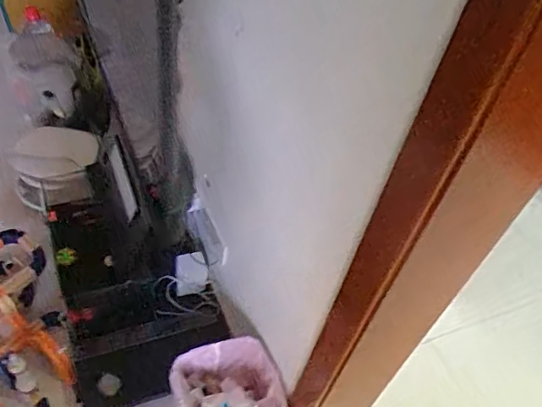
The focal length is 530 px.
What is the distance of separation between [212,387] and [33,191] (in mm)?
900

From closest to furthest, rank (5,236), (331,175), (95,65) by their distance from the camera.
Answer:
(331,175) < (5,236) < (95,65)

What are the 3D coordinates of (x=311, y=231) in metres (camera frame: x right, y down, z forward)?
(0.114, 0.080, 1.539)

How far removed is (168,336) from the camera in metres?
1.50

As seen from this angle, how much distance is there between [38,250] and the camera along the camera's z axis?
5.174 ft

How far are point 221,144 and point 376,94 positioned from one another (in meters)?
0.41

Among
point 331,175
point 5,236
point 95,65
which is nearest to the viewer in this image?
point 331,175

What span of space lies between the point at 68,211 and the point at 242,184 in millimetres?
555

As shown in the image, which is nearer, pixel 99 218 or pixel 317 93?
pixel 317 93

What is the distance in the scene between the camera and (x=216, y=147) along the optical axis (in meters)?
1.44

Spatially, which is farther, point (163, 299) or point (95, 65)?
point (95, 65)

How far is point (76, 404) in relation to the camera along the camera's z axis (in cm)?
138.7

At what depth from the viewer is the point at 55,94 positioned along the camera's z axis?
1.90m

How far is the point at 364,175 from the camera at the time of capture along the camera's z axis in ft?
4.66

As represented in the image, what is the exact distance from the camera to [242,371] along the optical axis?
1.36 meters

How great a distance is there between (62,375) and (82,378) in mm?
59

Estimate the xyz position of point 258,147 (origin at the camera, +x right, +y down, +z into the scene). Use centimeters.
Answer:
(-3.6, -14.9, 141.5)

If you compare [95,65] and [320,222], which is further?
[95,65]

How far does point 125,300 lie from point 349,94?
854mm

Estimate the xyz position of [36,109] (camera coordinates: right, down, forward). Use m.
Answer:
(-0.911, -0.367, 1.964)

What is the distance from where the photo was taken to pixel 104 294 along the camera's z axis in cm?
151.0

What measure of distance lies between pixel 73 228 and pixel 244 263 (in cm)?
53.5

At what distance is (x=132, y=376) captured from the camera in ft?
4.70
